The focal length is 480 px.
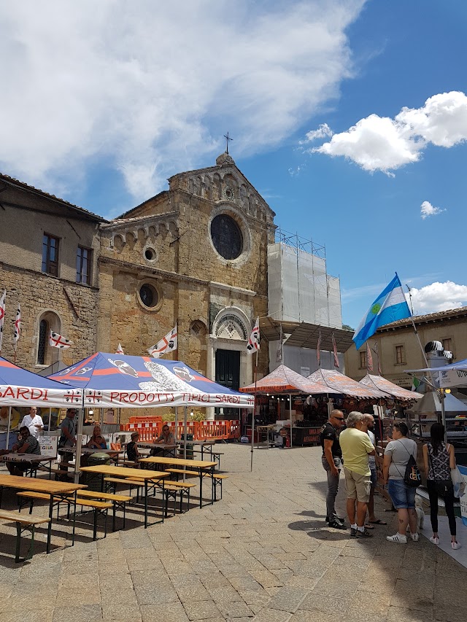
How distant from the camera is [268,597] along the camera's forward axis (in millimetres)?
4457

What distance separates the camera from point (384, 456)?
21.2ft

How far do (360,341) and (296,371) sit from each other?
14913 millimetres

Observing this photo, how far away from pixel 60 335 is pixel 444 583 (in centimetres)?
1482

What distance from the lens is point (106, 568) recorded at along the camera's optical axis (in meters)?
5.27

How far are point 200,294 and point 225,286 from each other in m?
1.62

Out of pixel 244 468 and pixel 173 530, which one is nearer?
pixel 173 530

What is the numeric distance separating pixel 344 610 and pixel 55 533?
13.9 ft

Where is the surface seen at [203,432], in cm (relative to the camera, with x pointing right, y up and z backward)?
(-118, -476, -1891)

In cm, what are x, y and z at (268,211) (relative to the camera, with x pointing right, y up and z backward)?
(199, 559, -2727)

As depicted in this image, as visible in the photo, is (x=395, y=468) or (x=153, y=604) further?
(x=395, y=468)

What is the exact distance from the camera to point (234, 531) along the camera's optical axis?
6.75 metres

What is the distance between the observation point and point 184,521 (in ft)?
24.4

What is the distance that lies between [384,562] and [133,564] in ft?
9.21

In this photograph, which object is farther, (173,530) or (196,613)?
(173,530)

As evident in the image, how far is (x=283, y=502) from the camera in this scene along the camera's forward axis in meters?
8.56

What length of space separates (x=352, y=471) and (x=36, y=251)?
46.6 feet

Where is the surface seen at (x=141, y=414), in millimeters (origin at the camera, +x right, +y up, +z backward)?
(-3828, -4296, -20062)

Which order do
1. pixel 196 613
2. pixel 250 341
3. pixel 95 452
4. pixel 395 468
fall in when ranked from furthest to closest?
pixel 250 341 → pixel 95 452 → pixel 395 468 → pixel 196 613

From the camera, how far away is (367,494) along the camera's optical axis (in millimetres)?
6375

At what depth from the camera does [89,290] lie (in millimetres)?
18672

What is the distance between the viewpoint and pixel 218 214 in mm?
24469

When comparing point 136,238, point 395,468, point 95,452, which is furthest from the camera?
point 136,238
